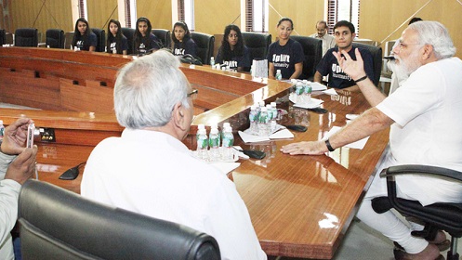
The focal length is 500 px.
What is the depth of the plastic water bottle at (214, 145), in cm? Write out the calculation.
Opposite edges: (215, 125), (215, 161)
Physical size ~ 15.0 cm
Size in pixels = 161 - 125 = 36 px
Depth = focal length * physical size / size in pixels = 500 * 15.0 / 36 = 208.3 cm
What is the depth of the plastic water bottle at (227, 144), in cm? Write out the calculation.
Opposite edges: (227, 122), (227, 161)
Physical size ~ 16.4 cm
Size in pixels = 161 - 122 = 39 px
Depth = focal length * physical size / size in pixels = 500 * 16.4 / 39 = 210.3 cm
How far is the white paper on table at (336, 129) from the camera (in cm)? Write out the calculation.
Opposite edges: (326, 132), (365, 145)
Physical size ~ 19.6 cm
Size in pixels = sqrt((365 - 326)**2 + (145 - 132)**2) = 41 px
Depth = focal length * physical size / size in pixels = 500 * 19.6 / 41 = 239.0 cm
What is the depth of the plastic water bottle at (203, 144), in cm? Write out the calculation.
Opposite edges: (202, 124), (202, 159)
Physical size ~ 14.4 cm
Size in pixels = 159 - 124 = 35 px
Depth = focal length * physical size / size in pixels = 500 * 14.4 / 35 = 205.7 cm
